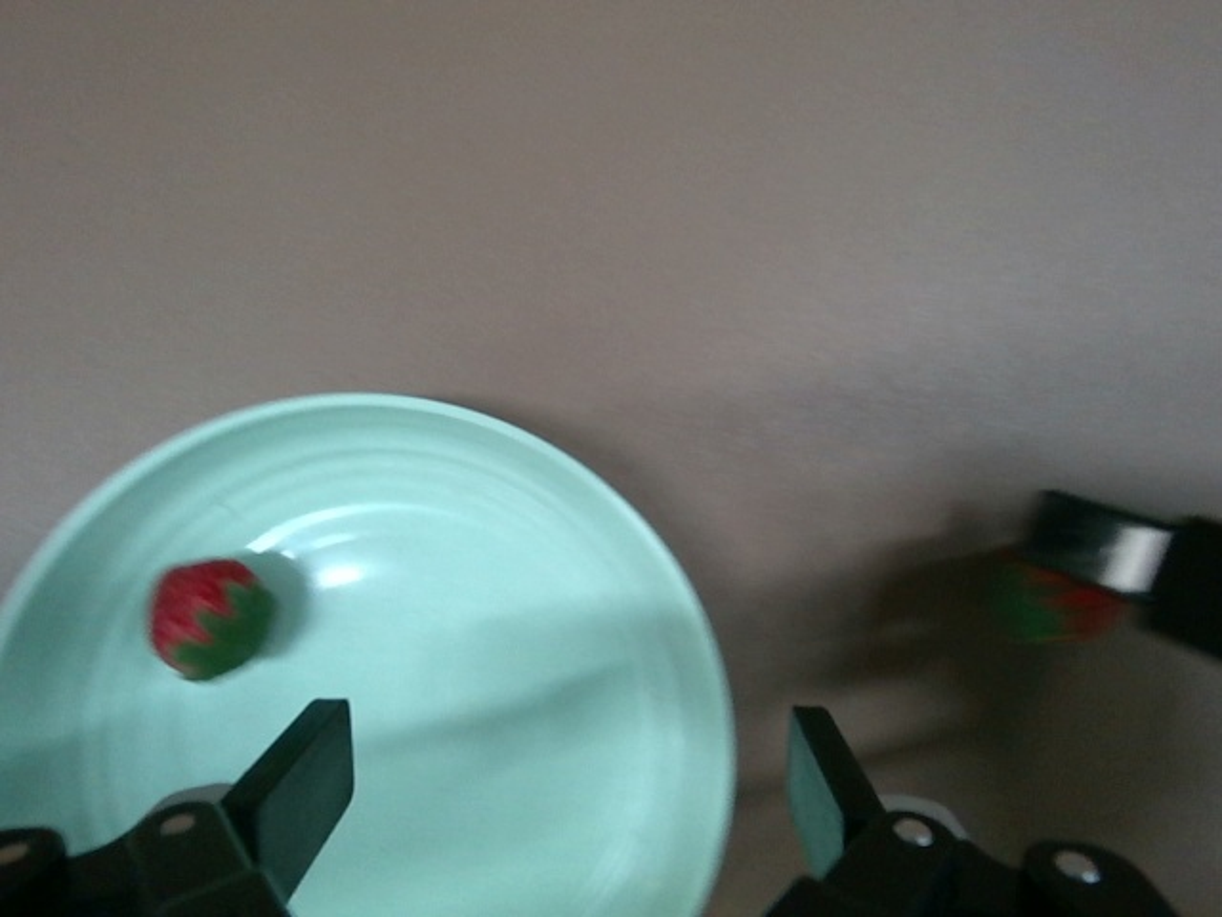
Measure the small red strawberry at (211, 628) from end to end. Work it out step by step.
True size ≈ 3.0 cm
Edges: (211, 560), (211, 677)
Size in pixels = 677 - 560 = 117 px
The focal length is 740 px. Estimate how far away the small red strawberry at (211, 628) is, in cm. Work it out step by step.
Depth = focal length × true size / size in pixels = 740 × 3.0 / 117 = 19.0 cm
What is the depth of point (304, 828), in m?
0.129
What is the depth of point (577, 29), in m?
0.229
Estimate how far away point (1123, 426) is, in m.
0.244
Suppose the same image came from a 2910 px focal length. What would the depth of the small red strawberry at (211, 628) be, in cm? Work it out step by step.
Depth = focal length × true size / size in pixels = 2910 × 3.0 / 117 = 74.6 cm
